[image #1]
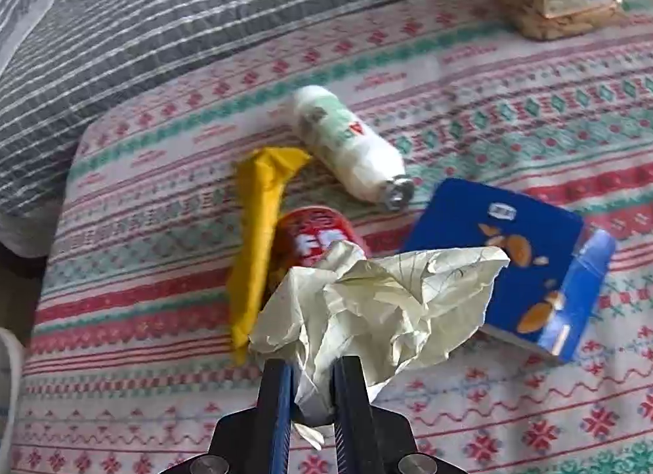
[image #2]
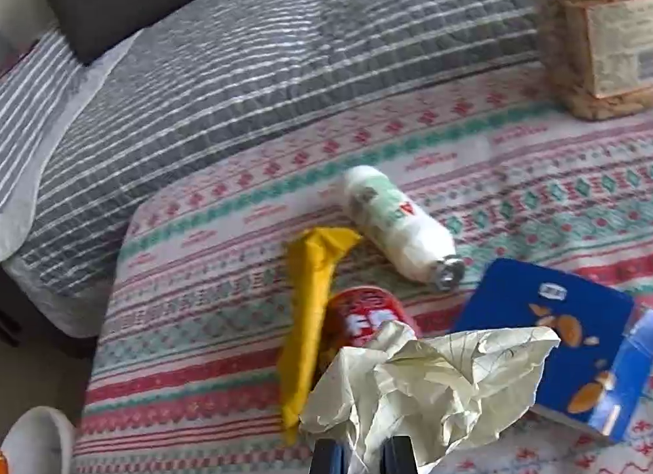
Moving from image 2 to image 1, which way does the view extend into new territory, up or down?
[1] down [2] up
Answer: 1
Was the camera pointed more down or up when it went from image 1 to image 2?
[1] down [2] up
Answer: 2
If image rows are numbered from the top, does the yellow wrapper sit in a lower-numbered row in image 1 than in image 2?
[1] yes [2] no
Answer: 1
